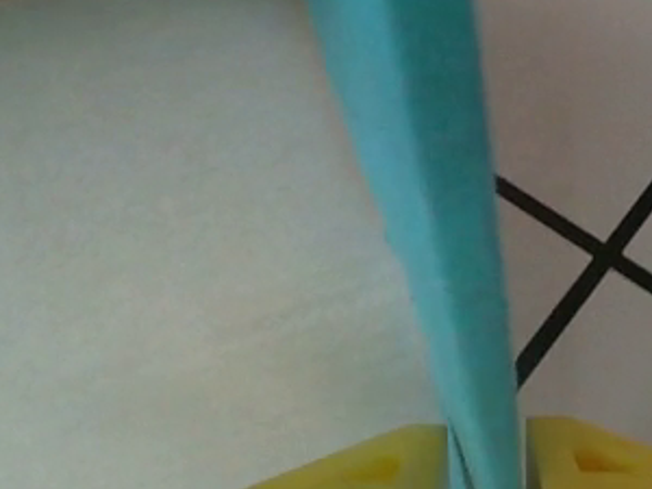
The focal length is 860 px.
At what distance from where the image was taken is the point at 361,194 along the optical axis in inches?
6.80

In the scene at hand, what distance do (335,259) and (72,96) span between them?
0.234 feet

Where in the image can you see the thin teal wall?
(422, 120)

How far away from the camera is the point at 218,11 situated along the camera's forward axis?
0.195 m

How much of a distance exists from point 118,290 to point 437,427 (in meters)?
0.101

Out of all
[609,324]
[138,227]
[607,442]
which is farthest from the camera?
[138,227]

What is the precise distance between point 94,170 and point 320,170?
0.048 meters

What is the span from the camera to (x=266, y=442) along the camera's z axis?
15.9 centimetres

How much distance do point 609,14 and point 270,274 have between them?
99 mm

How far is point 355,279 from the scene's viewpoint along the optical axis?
0.548ft

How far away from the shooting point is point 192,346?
168mm

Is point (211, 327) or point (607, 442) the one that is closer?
point (607, 442)

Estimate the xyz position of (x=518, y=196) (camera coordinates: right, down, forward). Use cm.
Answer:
(4.0, -1.0, 17.4)

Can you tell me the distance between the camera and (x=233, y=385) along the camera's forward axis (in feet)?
0.538

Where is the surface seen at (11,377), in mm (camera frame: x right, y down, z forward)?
(-57, 24, 173)

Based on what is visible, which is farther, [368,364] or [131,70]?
[131,70]

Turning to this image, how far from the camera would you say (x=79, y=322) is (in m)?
0.175

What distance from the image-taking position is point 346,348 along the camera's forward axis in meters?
0.162
